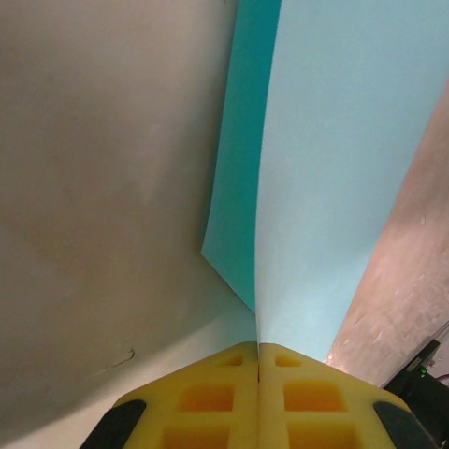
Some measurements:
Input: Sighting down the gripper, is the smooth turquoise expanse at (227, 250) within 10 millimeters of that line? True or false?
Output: false
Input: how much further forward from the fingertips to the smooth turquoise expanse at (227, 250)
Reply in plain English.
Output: The fingertips would come level with the smooth turquoise expanse at (227, 250) after a forward move of 1.0 centimeters.
